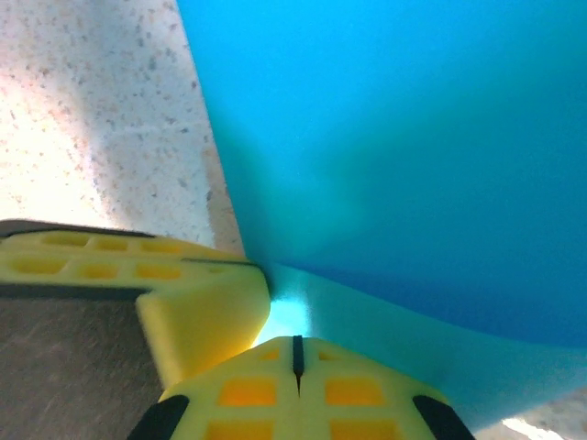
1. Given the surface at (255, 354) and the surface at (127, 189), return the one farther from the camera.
surface at (127, 189)
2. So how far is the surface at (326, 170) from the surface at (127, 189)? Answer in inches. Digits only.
3.7
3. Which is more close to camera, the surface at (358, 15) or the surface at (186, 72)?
surface at (358, 15)
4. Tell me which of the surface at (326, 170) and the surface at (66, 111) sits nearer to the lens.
surface at (326, 170)
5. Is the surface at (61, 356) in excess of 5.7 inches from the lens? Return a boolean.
false
